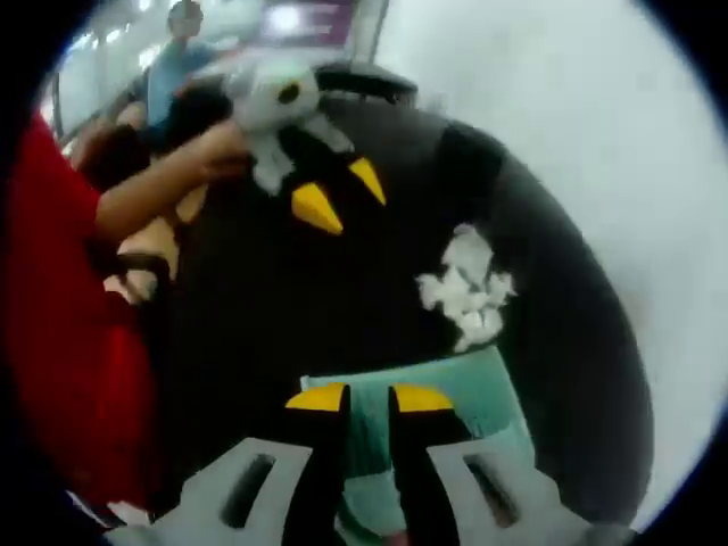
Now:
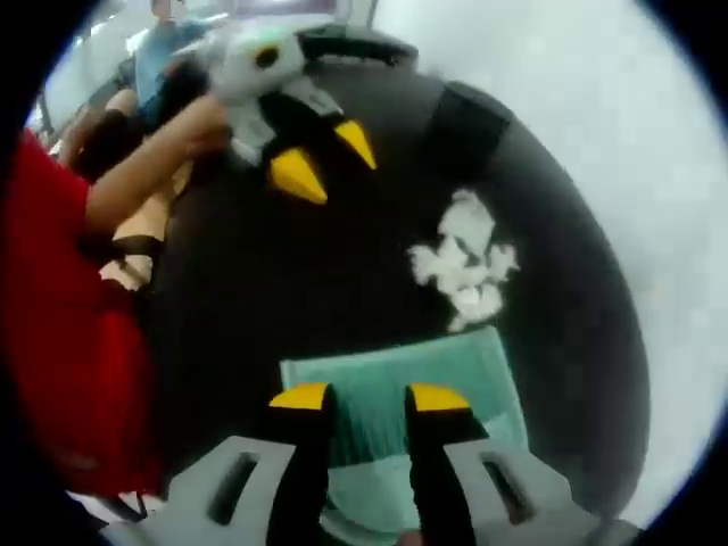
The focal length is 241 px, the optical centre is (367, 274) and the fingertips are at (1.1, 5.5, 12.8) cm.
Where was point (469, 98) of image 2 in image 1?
[469, 139]
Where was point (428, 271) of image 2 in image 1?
[434, 297]
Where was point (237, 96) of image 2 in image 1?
[259, 128]
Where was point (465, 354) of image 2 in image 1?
[471, 372]
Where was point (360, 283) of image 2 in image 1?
[372, 308]
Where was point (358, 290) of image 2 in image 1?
[371, 314]
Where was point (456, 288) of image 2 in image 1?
[461, 312]
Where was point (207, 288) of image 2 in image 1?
[220, 306]
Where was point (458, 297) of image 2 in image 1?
[463, 320]
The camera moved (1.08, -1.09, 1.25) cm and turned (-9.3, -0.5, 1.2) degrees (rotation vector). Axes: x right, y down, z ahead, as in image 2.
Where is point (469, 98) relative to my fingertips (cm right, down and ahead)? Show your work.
Match in image 1: (469, 139)
Lens distortion: too large to triangulate
Depth ≈ 18.1 cm
Right of the camera ≈ 10.5 cm
Down from the camera ≈ -18.1 cm
From the fingertips = (right, down, depth) − fingertips = (10.5, -18.1, 18.1) − (1.1, 5.5, 12.8) = (9.4, -23.6, 5.3) cm
Would closing now pinch that exact spot? no
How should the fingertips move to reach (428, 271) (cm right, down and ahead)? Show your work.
Match in image 1: (434, 297)
Lens distortion: too large to triangulate
Depth ≈ 17.6 cm
Right of the camera ≈ 4.6 cm
Down from the camera ≈ -0.3 cm
From the fingertips = (right, down, depth) − fingertips = (4.6, -0.3, 17.6) − (1.1, 5.5, 12.8) = (3.5, -5.8, 4.8) cm
Would closing now pinch that exact spot? no
